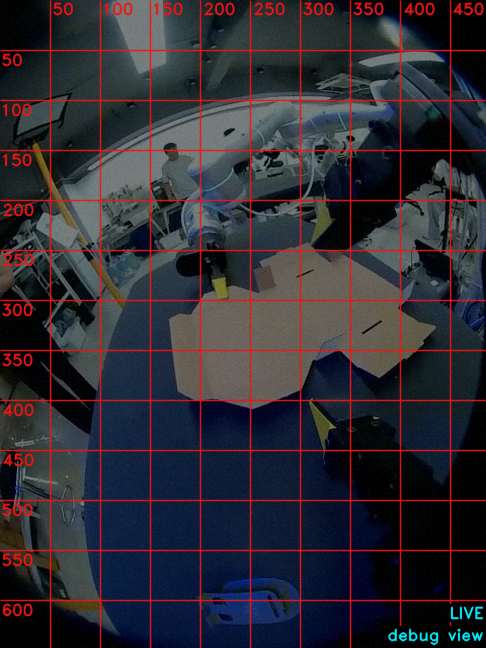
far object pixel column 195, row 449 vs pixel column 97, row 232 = pixel column 97, row 232
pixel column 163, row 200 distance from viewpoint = 3.60 meters
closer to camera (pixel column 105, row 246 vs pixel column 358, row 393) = pixel column 358, row 393
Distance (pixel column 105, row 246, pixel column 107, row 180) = 1.56 meters
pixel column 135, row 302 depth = 0.63 meters
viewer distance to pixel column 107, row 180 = 3.27 meters
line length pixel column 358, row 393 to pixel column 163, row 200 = 4.52 meters
